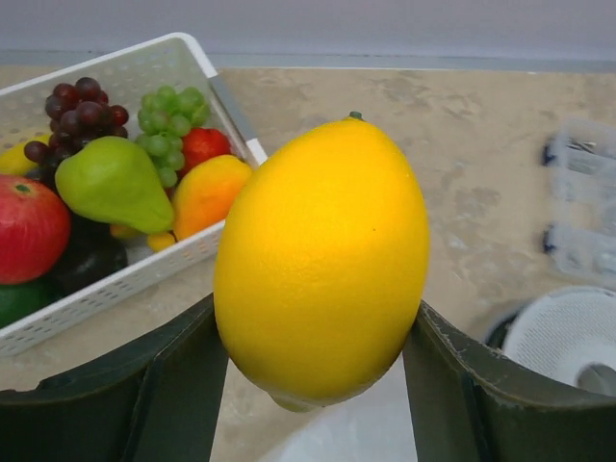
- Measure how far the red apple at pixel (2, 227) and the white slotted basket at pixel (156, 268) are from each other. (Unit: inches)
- About 4.4 in apart.
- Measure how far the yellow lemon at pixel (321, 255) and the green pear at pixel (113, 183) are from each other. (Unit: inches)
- About 10.9 in apart.
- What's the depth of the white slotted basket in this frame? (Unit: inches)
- 14.1 in.
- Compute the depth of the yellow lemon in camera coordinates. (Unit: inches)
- It's roughly 4.0 in from the lens.
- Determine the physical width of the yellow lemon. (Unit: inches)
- I'd say 2.6 in.
